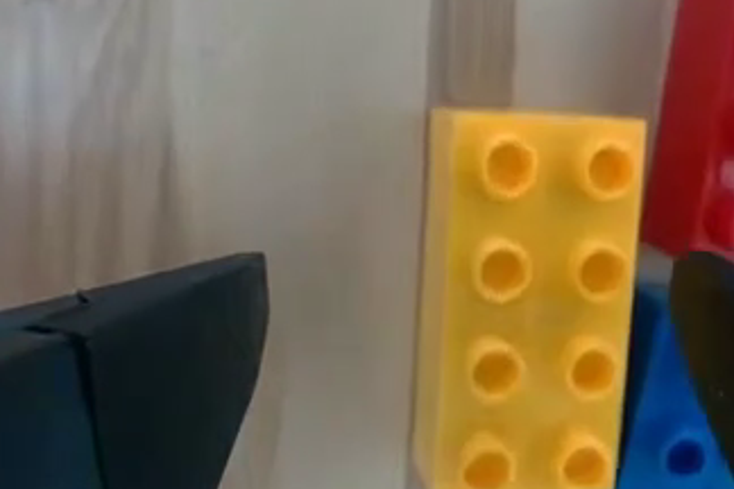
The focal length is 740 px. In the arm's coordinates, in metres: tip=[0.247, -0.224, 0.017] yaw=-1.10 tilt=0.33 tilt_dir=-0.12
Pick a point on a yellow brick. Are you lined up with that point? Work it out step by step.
Yellow brick: at (531, 302)
Going straight down, the gripper lands at: (473, 286)
Gap right in the image ≈ 0.009 m
Gap up in the image ≈ -0.002 m
Image right, in the arm's axes = (cos(yaw), sin(yaw)) = (cos(-1.10), sin(-1.10)) = (0.454, -0.891)
Image up, in the arm's axes = (-sin(yaw), cos(yaw)) = (0.891, 0.454)
Move = gap right * image right + gap up * image up = 0.009 * (0.454, -0.891) + (-0.002) * (0.891, 0.454) = (0.002, -0.009) m
Target = tip + move = (0.247, -0.224) + (0.002, -0.009) = (0.249, -0.233) m
Distance to move = sqrt(0.002^2 + (-0.009)^2) = 0.009 m
Lined up (within 0.02 m)? 0.009 < 0.02, so yes
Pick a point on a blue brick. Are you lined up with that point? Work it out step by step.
Blue brick: at (669, 467)
Going straight down, the gripper lands at: (473, 286)
Gap right in the image ≈ 0.035 m
Gap up in the image ≈ -0.033 m
Image right, in the arm's axes = (cos(yaw), sin(yaw)) = (cos(-1.10), sin(-1.10)) = (0.454, -0.891)
Image up, in the arm's axes = (-sin(yaw), cos(yaw)) = (0.891, 0.454)
Move = gap right * image right + gap up * image up = 0.035 * (0.454, -0.891) + (-0.033) * (0.891, 0.454) = (-0.014, -0.046) m
Target = tip + move = (0.247, -0.224) + (-0.014, -0.046) = (0.233, -0.270) m
Distance to move = sqrt((-0.014)^2 + (-0.046)^2) = 0.048 m
Lined up (within 0.02 m)? 0.048 >= 0.02, so no
